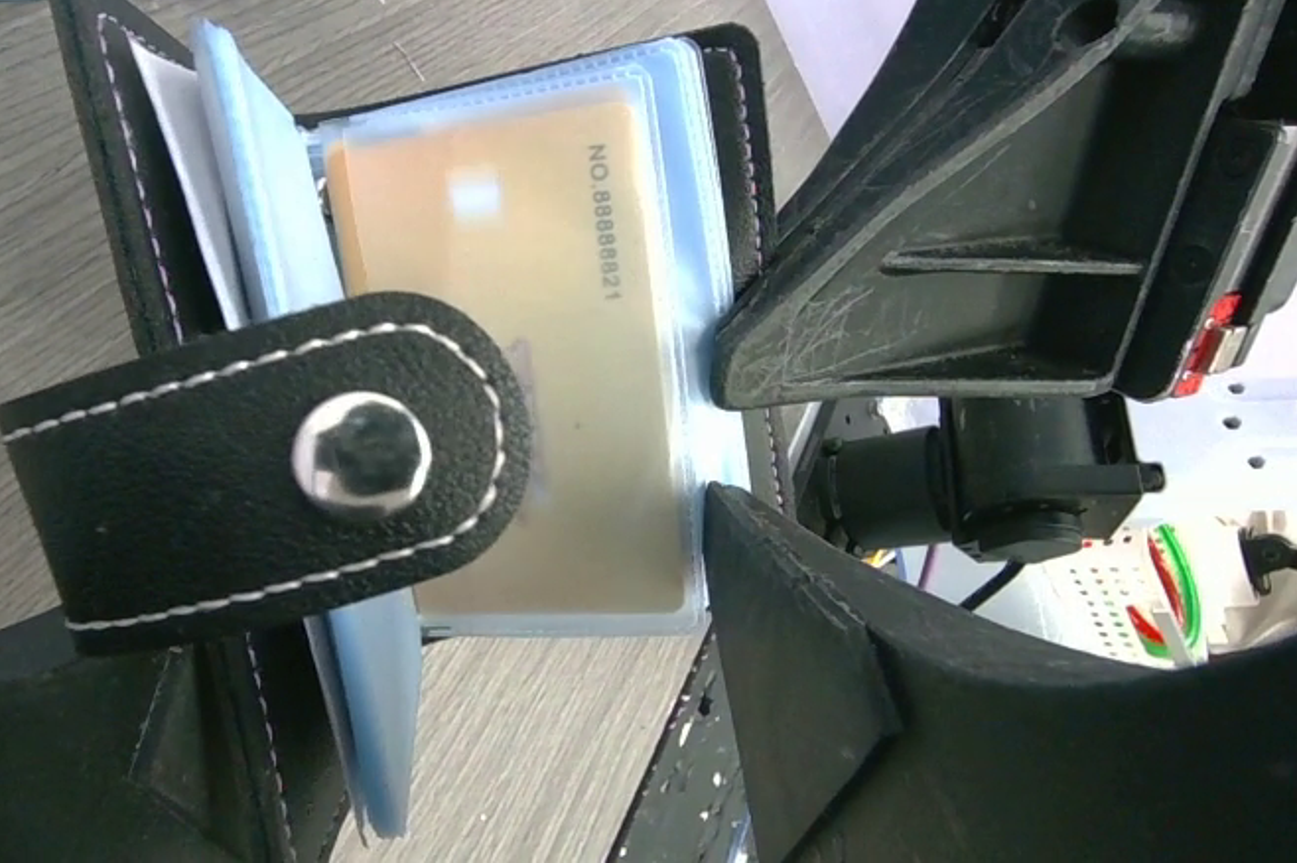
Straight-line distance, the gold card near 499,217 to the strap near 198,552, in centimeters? That's roughly 8.0 cm.
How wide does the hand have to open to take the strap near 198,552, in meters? roughly 0.023 m
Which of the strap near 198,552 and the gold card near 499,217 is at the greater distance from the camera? The gold card is deeper.
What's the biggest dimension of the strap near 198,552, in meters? Roughly 0.039 m.
